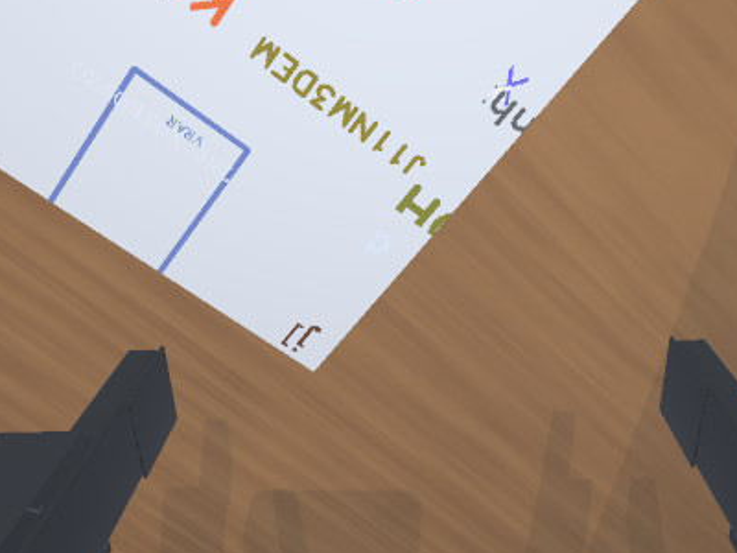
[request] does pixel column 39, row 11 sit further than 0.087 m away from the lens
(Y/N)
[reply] Y.
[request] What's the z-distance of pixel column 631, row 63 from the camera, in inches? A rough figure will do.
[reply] It's roughly 6 in from the lens.
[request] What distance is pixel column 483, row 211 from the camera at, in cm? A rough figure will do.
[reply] I'd say 18 cm.
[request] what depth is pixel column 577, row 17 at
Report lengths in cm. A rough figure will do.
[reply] Depth: 15 cm.
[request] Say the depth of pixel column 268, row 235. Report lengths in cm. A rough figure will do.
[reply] About 19 cm.
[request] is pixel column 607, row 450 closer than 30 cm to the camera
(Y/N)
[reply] Y.
